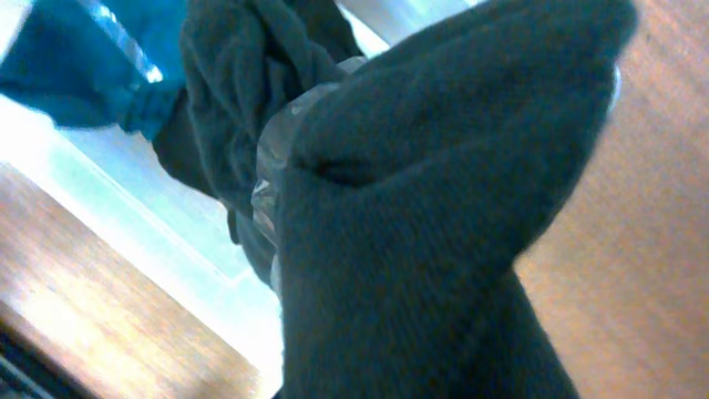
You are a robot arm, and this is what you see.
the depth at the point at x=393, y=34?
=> roughly 0.331 meters
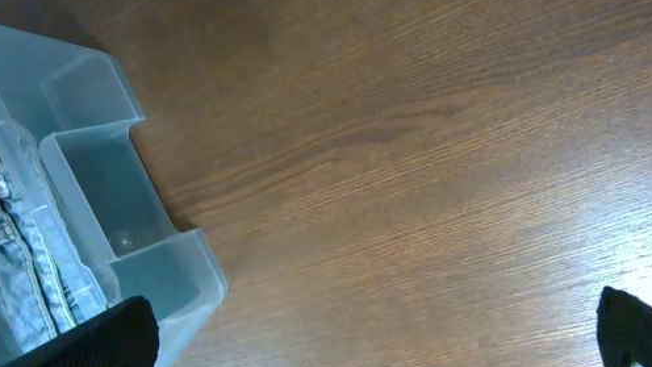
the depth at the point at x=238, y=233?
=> roughly 0.372 meters
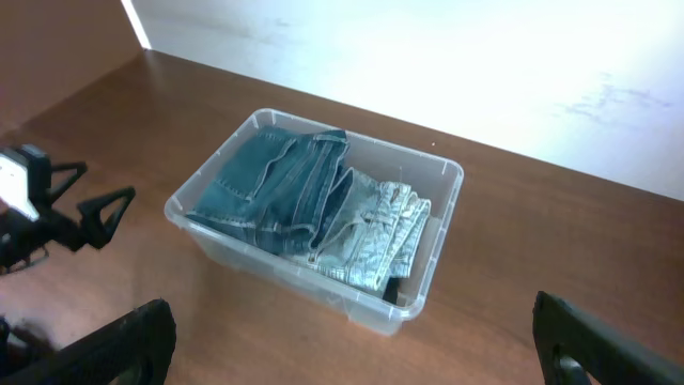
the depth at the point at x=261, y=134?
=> roughly 0.616 meters
